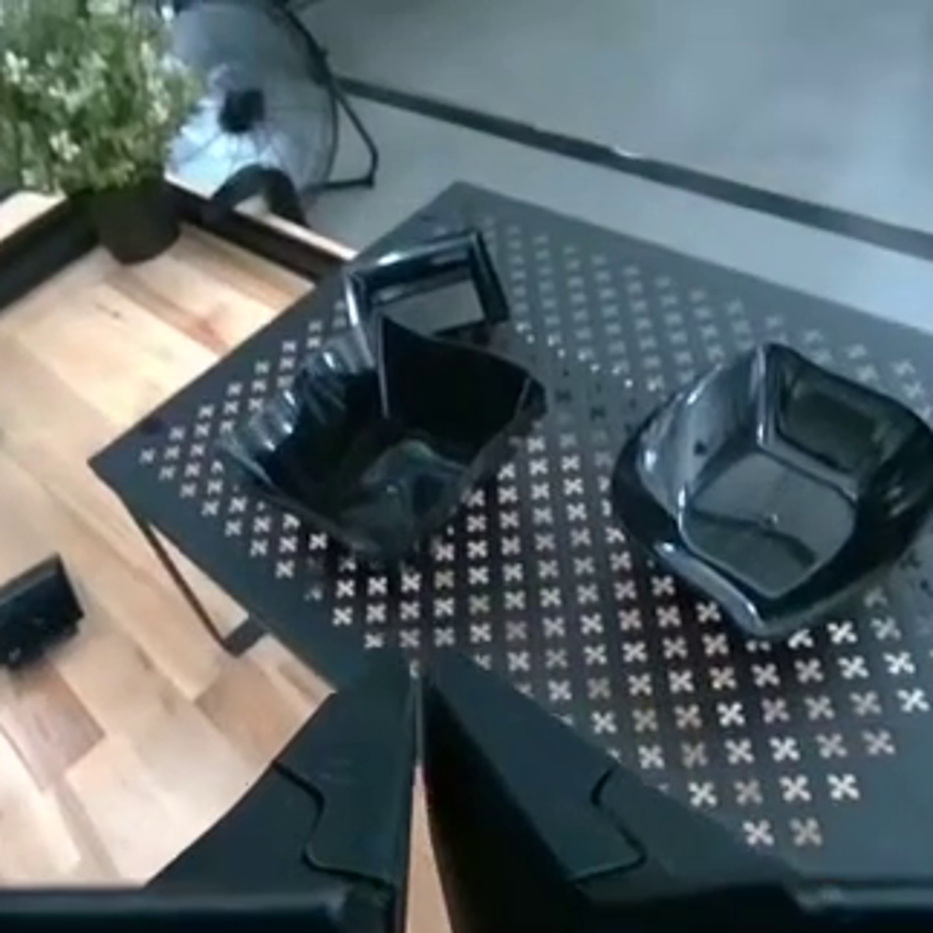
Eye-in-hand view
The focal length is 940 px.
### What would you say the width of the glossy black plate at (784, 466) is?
For the glossy black plate at (784, 466), the width is 77 millimeters.

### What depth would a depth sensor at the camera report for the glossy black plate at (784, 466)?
The camera's distance to the glossy black plate at (784, 466) comes out to 285 millimeters.

